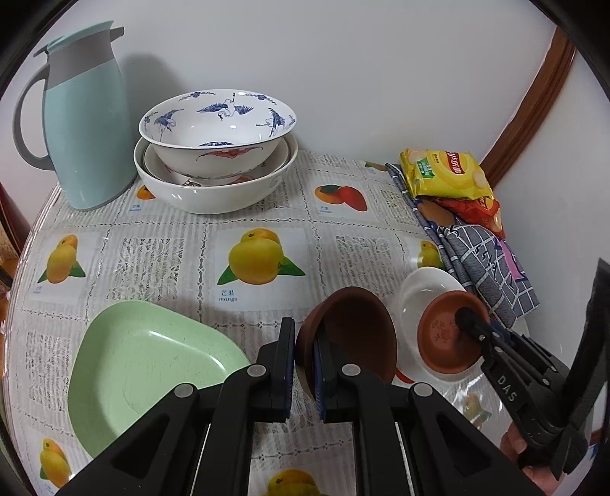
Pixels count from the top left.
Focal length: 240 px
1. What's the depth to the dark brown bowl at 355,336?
~13 centimetres
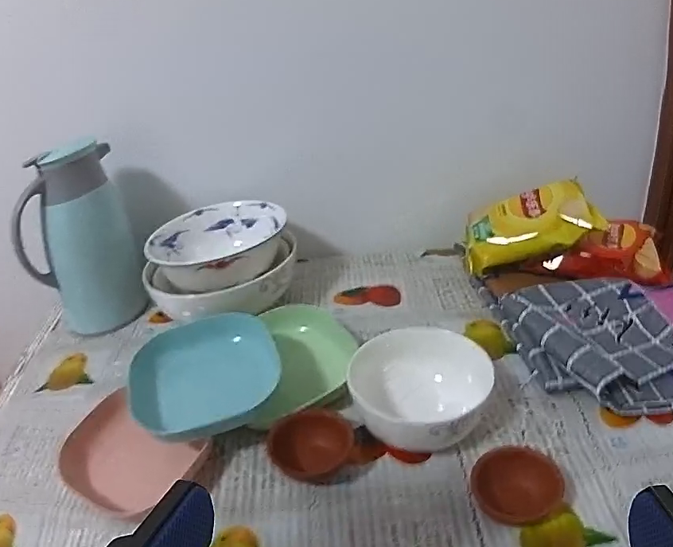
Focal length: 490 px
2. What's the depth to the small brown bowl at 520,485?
~33 centimetres
